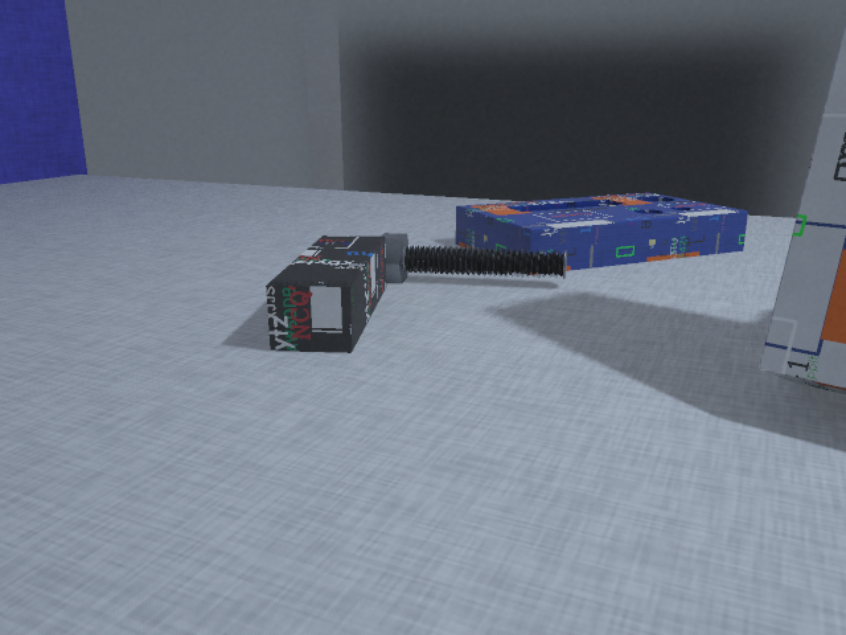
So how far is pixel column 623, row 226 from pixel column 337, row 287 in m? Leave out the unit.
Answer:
0.217
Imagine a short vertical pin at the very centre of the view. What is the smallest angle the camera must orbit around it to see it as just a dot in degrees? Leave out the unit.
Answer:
73
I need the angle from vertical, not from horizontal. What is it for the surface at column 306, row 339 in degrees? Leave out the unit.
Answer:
0
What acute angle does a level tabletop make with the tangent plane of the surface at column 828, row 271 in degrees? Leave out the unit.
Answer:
68
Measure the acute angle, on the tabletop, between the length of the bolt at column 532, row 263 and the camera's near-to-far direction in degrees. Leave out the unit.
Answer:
79
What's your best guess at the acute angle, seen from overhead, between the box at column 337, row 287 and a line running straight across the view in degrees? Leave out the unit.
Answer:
85
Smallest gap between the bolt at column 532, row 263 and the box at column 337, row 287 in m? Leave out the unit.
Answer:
0.005
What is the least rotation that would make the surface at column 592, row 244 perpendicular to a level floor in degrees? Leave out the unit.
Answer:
0
